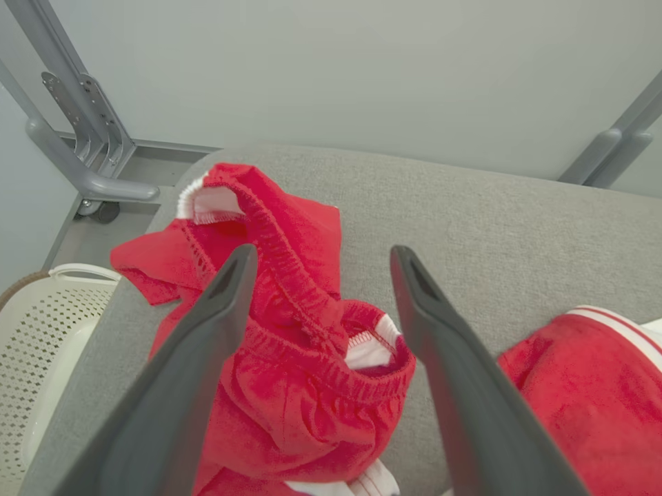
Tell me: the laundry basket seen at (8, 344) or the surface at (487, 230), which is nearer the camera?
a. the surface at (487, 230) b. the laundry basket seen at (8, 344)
a

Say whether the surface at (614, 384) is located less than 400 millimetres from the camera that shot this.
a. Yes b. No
a

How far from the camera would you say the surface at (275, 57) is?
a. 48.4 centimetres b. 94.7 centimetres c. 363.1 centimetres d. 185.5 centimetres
a

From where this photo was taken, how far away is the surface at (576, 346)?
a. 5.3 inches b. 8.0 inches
b

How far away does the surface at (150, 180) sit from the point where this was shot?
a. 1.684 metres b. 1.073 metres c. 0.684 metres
c

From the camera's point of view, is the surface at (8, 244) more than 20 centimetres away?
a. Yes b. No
a

